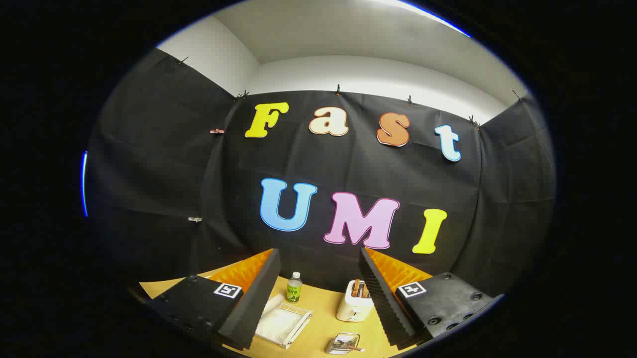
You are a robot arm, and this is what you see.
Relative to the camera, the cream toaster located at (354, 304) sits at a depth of 41.6 centimetres.
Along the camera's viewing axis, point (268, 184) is 88.1 centimetres out.
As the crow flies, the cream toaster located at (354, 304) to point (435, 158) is 90.4 centimetres.
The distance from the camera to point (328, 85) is 92.6 centimetres.
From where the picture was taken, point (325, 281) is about 76.4 centimetres away.
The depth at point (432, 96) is 78.8 centimetres.
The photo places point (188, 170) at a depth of 74.9 centimetres.
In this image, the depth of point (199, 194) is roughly 84.5 centimetres.
